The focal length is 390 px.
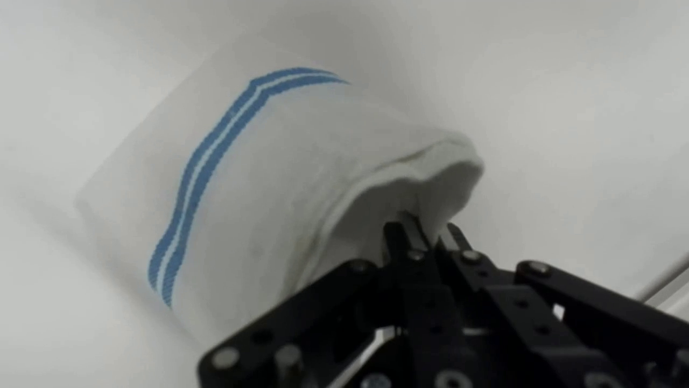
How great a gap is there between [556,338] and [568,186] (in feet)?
0.929

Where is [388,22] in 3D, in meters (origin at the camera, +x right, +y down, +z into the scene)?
(0.030, -0.115, 0.265)

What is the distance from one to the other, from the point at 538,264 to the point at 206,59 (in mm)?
221

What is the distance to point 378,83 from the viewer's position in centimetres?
27.4

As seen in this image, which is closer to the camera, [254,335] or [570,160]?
[254,335]

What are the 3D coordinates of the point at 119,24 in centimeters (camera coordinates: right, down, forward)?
(-13.4, -10.1, 23.5)

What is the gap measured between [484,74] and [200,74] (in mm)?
197

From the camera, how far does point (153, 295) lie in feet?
0.934

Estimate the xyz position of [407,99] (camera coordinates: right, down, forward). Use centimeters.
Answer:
(4.5, -6.7, 28.1)

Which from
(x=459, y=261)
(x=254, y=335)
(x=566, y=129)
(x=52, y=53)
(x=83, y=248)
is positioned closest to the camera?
(x=254, y=335)

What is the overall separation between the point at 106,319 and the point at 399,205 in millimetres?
245

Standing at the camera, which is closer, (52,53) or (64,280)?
(52,53)

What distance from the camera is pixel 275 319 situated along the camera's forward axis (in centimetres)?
9.6

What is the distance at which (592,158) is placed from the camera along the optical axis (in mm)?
327

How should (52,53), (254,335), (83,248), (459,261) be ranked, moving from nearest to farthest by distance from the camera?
(254,335) → (459,261) → (52,53) → (83,248)

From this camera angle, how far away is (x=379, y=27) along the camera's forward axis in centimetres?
26.5

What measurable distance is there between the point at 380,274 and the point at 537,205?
0.254 m

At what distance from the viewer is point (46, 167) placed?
0.813 feet

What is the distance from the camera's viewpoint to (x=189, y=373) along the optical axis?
1.011 ft

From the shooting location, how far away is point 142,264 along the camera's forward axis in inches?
10.87

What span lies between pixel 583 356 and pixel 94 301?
30.2 cm

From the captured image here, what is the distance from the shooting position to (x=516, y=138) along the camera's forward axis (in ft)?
1.008
